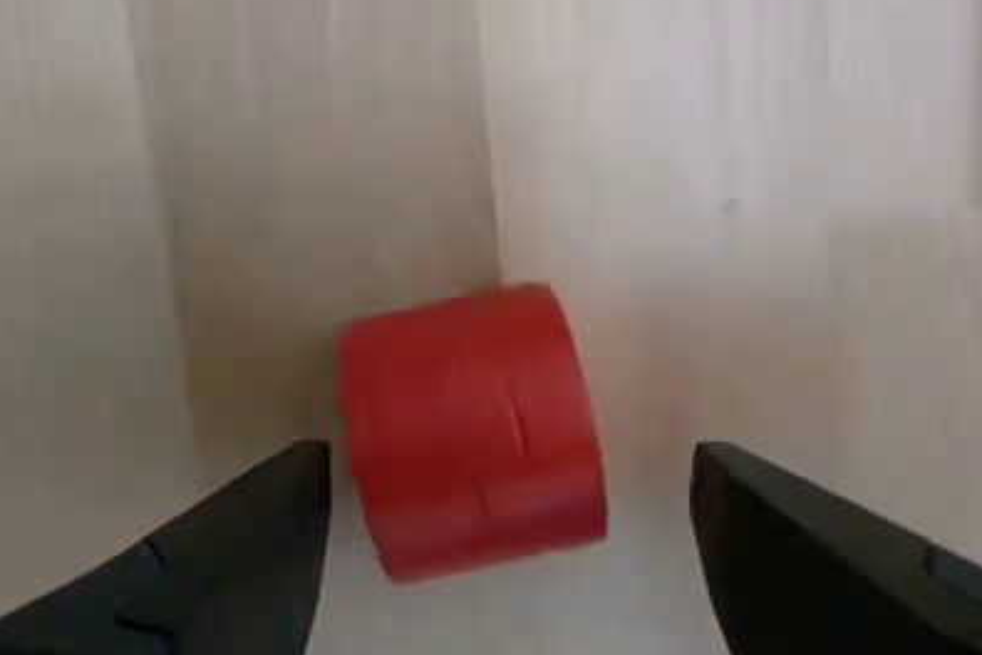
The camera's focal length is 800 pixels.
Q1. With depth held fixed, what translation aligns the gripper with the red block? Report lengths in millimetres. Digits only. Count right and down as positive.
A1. [-7, -14]

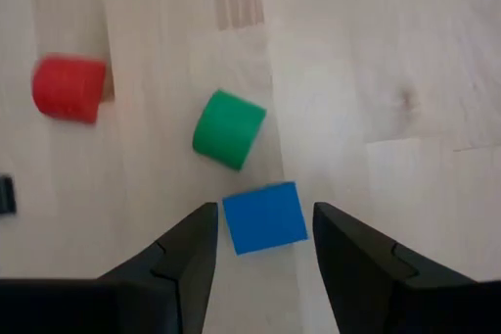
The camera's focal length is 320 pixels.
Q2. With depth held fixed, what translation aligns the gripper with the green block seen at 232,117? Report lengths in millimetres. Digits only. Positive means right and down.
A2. [-12, -19]

